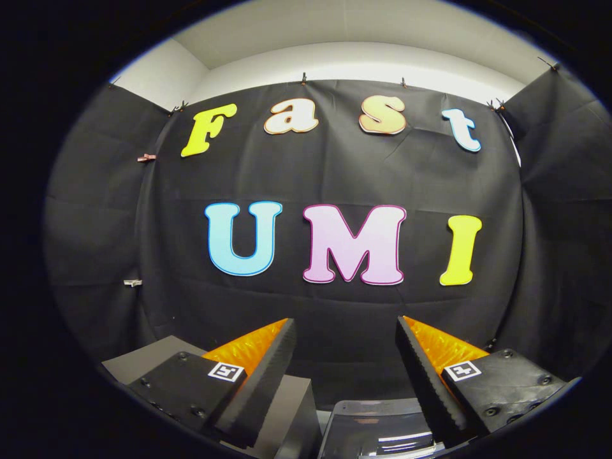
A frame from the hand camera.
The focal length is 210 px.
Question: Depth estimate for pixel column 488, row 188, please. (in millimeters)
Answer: 608 mm

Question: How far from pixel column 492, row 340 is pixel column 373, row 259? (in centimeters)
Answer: 77.3 cm

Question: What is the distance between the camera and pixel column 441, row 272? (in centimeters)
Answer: 62.1 cm

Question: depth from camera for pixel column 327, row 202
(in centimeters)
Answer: 72.0 cm

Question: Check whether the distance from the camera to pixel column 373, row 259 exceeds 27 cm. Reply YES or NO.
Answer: YES

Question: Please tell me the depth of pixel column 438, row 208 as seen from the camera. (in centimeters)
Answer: 64.6 cm

